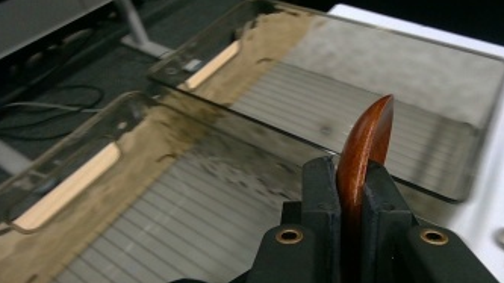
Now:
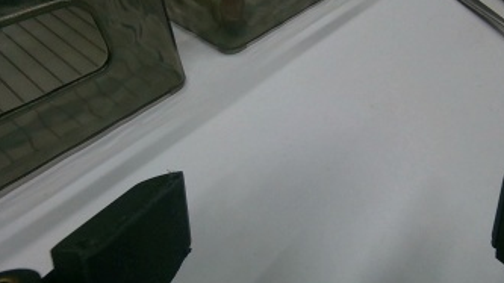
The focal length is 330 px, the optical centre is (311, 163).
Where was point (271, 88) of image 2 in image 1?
out of view
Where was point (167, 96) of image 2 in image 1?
out of view
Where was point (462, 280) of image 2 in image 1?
out of view
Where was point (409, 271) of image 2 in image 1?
out of view
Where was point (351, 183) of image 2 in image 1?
out of view
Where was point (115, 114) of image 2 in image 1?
out of view
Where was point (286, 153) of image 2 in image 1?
out of view
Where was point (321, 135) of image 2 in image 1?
out of view
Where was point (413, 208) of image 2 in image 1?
out of view
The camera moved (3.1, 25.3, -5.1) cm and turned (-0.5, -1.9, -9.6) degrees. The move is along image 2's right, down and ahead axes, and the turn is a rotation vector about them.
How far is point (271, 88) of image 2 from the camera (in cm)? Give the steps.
In image 1: out of view, so can't triangulate
Depth: about 19.4 cm
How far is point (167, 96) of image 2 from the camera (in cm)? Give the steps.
In image 1: out of view, so can't triangulate
Depth: about 18.4 cm
